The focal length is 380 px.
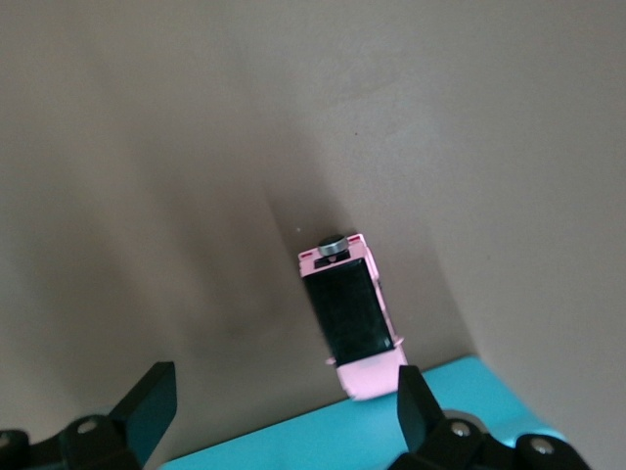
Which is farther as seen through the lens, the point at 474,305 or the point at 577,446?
the point at 577,446

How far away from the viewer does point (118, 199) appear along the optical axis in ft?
0.939

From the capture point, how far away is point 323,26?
25.7 centimetres

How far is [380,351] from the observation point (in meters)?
0.251

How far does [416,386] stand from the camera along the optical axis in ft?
0.421

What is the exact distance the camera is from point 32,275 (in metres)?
0.301

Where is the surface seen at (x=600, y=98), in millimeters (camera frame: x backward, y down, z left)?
(-261, -96, -198)

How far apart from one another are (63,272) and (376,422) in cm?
26.8

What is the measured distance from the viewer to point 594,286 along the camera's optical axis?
0.290m

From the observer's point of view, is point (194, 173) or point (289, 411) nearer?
point (194, 173)

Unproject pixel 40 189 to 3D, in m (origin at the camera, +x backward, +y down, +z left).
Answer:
(-0.286, -0.036, 0.210)

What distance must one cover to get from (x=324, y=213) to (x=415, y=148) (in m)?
0.081

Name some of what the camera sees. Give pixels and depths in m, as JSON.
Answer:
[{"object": "black roof", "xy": [348, 313], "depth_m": 0.246}]

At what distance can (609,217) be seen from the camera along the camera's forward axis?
0.278 metres

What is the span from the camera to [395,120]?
0.881ft

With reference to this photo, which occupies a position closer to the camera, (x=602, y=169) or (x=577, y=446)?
(x=602, y=169)

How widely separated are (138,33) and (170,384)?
0.239 meters

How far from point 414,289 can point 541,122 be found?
5.91 inches
